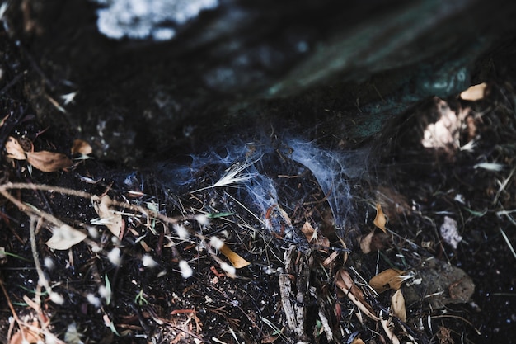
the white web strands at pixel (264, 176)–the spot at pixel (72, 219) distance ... 16.2cm.
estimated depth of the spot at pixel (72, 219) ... 49.7cm.
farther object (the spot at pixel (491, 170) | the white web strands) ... The spot at pixel (491, 170).
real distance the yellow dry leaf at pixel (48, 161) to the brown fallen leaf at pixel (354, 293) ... 27.7cm.
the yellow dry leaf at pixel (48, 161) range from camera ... 49.4cm.
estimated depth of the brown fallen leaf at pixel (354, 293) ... 55.4cm.
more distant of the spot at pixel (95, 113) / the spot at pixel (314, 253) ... The spot at pixel (314, 253).
